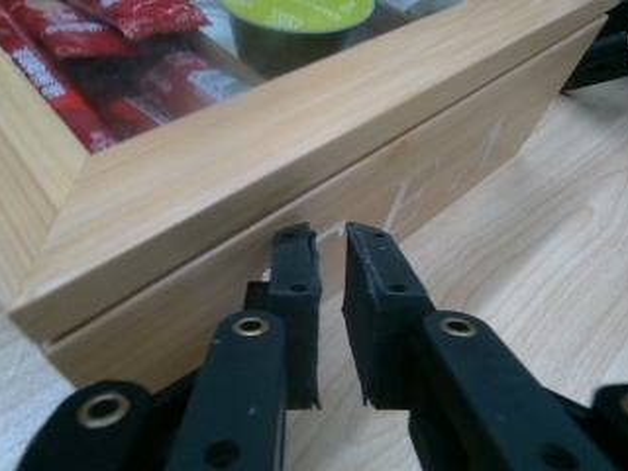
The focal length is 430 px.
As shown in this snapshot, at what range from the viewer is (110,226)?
69 mm

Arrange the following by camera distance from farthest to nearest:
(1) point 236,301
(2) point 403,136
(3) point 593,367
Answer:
1. (3) point 593,367
2. (2) point 403,136
3. (1) point 236,301

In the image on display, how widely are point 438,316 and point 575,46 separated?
163 millimetres

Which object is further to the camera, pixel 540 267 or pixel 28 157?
pixel 540 267

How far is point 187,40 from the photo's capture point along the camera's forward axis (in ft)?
0.429

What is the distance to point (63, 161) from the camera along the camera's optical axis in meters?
0.076

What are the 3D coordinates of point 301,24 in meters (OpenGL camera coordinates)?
(-0.004, 0.065, -0.131)

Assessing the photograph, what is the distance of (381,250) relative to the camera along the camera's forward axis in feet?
0.288

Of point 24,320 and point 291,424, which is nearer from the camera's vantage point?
point 24,320

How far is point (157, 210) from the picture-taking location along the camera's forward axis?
73mm

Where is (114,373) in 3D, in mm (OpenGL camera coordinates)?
(-42, -29, -86)

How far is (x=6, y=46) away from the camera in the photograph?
11.3cm

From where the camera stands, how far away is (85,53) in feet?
0.380

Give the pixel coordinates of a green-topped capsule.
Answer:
[297, 14]

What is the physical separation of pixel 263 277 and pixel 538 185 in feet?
0.608

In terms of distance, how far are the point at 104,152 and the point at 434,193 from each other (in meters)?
0.132

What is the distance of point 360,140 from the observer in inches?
3.95

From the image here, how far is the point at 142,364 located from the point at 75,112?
0.214 feet
